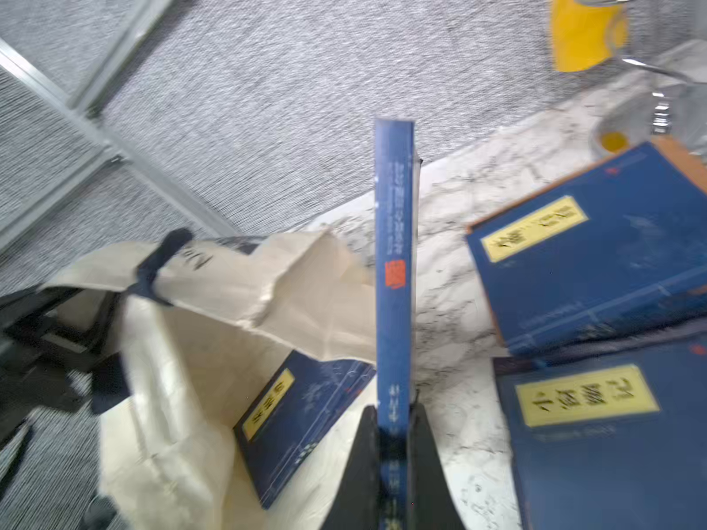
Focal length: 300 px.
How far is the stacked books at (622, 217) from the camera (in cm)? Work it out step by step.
Physical size ≈ 15.0 cm
Opposite edges: (603, 161), (659, 323)
Apparent size = √((659 - 603)² + (323 - 161)²) = 171 px
Depth = focal length × physical size / apparent size = 300 × 15.0 / 171 = 26.3 cm
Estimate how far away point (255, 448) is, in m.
0.41
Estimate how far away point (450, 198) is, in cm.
55.9
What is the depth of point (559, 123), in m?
0.51
